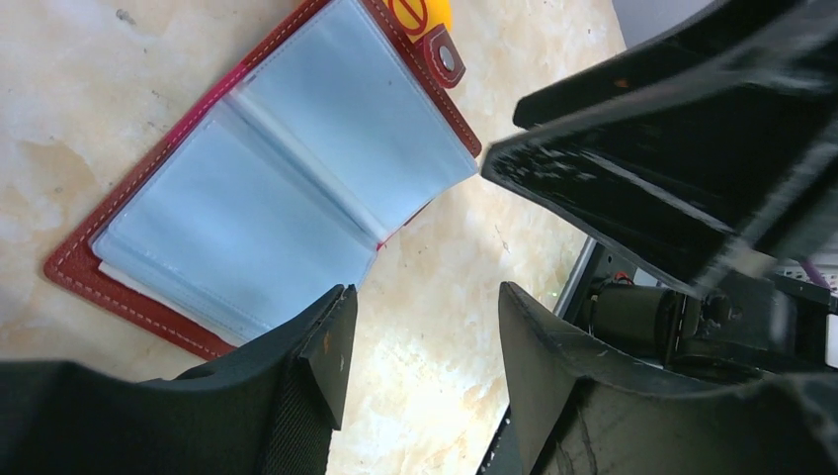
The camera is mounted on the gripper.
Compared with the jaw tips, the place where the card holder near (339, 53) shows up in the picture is higher.
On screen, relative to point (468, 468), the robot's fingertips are higher.
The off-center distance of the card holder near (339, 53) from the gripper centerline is 1.3 inches left.
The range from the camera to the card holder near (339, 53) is 6.4 inches.
